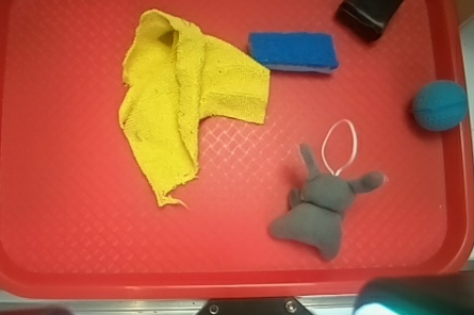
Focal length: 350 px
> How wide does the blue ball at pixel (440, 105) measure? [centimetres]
Looks like 4.0 centimetres.
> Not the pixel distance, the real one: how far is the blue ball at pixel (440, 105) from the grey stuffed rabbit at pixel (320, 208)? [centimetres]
My estimate is 12.7 centimetres.
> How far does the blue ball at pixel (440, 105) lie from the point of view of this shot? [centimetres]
26.5 centimetres from the camera.
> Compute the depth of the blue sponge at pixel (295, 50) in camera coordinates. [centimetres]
Somewhere near 27.8 centimetres.
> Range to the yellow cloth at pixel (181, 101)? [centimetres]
I'd say 26.9 centimetres.
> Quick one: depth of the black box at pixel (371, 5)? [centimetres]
About 27.9 centimetres from the camera.
